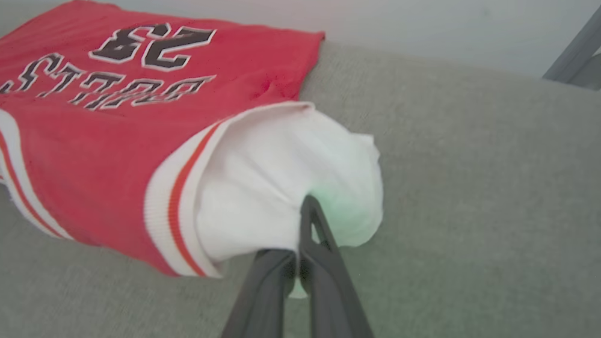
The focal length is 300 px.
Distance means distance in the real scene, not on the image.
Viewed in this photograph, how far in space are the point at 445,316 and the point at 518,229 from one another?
0.070 m

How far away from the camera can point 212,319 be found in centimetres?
16.8

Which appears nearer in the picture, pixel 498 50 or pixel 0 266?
pixel 0 266

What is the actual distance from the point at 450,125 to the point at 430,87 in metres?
0.036

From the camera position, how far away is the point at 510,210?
18.3 cm

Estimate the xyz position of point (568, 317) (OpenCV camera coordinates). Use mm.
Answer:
(143, 79, 159)

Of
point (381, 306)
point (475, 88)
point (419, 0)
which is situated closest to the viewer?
point (381, 306)

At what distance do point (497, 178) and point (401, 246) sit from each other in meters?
0.079

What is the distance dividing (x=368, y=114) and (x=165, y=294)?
7.01 inches

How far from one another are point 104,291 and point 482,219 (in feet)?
0.765

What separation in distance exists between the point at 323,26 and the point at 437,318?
353mm

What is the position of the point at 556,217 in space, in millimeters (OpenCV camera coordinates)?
(154, 29, 180)

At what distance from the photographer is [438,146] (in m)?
0.203

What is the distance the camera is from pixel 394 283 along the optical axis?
0.169 meters

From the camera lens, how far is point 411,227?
18.1 cm

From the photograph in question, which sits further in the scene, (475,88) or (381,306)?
(475,88)

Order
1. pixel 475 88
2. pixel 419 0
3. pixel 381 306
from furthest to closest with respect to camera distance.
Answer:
pixel 419 0, pixel 475 88, pixel 381 306

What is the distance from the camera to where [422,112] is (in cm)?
21.5

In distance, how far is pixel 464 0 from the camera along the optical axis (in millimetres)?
319

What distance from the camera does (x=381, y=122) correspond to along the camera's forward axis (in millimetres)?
213

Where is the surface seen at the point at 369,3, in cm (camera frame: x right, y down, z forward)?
(8.3, -19.8, 34.6)

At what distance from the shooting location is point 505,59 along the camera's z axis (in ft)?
1.234
